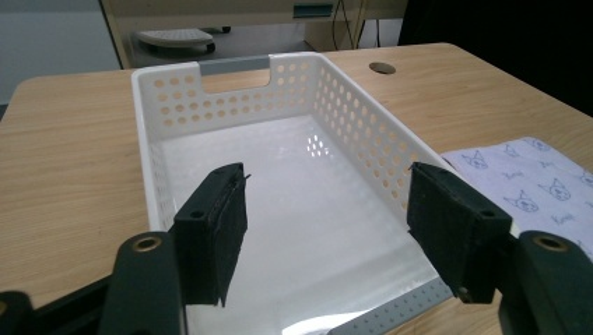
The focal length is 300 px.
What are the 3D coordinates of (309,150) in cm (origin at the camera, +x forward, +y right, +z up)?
(35.6, 1.5, 2.1)

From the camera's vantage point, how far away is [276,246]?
0.260 metres

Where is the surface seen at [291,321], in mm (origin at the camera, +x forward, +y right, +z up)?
(216, -4, -110)

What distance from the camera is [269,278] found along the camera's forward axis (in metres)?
0.238

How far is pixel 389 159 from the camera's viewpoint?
28.4cm

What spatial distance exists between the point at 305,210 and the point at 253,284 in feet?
0.283

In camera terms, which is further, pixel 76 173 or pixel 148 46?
pixel 148 46

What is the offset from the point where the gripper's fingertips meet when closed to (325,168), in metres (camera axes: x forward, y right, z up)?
(0.222, 0.022, 0.007)

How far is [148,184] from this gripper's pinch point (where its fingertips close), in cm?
12.8

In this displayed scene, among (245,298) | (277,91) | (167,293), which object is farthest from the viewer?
(277,91)

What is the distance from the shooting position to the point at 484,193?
29.3cm

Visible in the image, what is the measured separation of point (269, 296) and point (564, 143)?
18.10 inches

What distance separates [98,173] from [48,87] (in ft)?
0.682

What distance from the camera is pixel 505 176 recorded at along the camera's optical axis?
1.029 feet

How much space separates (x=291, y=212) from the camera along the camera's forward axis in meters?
0.287

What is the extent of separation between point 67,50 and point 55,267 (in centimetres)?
126.4

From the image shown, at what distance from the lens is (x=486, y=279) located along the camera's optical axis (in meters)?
0.072

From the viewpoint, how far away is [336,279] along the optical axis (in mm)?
243

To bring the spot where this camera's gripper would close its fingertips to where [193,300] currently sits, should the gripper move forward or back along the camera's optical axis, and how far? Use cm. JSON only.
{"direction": "back", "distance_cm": 4.1}

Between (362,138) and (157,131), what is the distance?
223mm

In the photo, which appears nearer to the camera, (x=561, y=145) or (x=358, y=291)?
(x=358, y=291)

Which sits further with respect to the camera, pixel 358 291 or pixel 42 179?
pixel 42 179

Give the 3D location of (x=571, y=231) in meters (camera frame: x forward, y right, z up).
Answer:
(0.273, 0.248, -0.057)

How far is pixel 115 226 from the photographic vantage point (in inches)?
10.24

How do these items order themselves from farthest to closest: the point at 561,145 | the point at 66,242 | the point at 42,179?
the point at 561,145
the point at 42,179
the point at 66,242

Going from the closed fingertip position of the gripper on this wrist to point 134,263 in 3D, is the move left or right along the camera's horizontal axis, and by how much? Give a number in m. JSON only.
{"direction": "left", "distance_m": 0.041}

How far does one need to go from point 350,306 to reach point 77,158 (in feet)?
1.005
